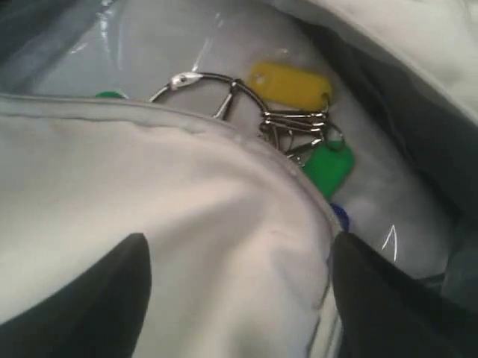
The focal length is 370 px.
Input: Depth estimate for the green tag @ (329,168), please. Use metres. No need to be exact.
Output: The camera is 0.20m from the green tag @ (329,168).
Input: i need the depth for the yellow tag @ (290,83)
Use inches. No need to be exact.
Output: Estimated at 8in.
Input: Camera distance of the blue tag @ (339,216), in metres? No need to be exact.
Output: 0.20m or so.
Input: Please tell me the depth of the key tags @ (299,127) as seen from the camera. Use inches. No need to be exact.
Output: Estimated at 8in.
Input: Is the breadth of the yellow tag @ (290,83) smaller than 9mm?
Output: Nope
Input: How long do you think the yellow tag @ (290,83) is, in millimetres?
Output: Estimated 46mm.
